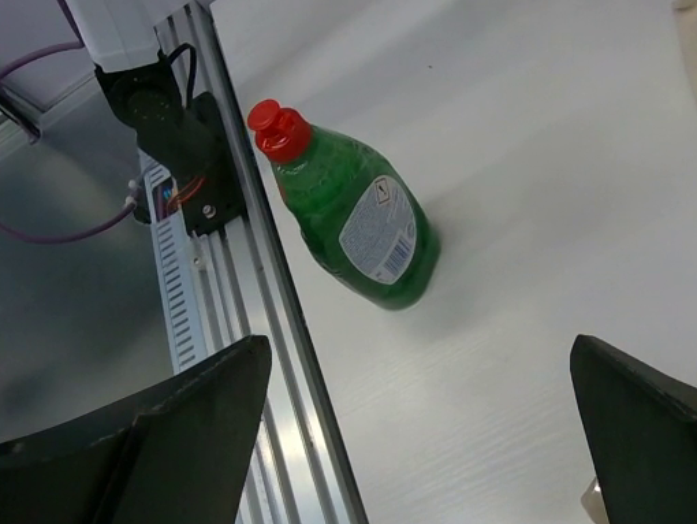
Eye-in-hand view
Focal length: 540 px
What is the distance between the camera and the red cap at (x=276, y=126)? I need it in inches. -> From the viewpoint of this photo, the red cap at (x=276, y=126) is 11.3 in away.
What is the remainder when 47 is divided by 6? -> Five
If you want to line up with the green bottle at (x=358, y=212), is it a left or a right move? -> Relative to the end effector, the green bottle at (x=358, y=212) falls on the left.
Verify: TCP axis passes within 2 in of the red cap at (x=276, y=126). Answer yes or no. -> No
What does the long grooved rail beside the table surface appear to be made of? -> Silvery metal, likely aluminium
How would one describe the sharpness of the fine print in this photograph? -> Too soft to read clearly
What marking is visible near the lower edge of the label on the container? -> A barcode is printed near the lower edge of the label.
